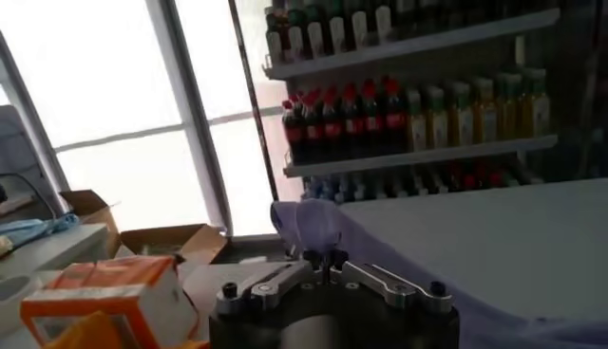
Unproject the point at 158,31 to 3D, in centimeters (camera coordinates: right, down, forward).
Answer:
(-82.4, -83.6, 175.6)

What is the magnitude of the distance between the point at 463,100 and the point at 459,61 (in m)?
0.347

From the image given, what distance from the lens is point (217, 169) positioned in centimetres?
197.1

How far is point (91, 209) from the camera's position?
2097mm

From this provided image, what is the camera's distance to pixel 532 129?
0.987 m

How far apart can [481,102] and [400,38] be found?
334 mm

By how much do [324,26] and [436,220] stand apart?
82.4 cm

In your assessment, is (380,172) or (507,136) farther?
(380,172)

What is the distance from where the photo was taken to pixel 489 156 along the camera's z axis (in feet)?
3.931

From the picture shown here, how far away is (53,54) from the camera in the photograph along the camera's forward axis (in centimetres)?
193.7

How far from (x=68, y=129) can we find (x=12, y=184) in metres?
0.468

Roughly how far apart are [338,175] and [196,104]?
3.362 feet

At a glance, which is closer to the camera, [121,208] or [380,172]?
[380,172]

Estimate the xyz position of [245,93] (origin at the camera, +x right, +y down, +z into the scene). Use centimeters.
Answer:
(-33.1, -48.9, 177.2)

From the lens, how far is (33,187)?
207.5 centimetres

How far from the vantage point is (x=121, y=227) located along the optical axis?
7.591 feet

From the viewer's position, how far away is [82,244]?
0.717 metres

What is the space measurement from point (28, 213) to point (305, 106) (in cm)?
206.2

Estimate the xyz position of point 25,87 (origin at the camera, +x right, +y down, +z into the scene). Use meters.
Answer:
(-1.836, -0.606, 2.046)

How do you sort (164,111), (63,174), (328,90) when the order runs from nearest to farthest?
(328,90) < (164,111) < (63,174)

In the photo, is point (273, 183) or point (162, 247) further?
point (162, 247)

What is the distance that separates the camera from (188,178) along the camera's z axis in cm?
206.4

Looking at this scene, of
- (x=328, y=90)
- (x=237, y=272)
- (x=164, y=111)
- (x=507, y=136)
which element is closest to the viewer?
(x=237, y=272)
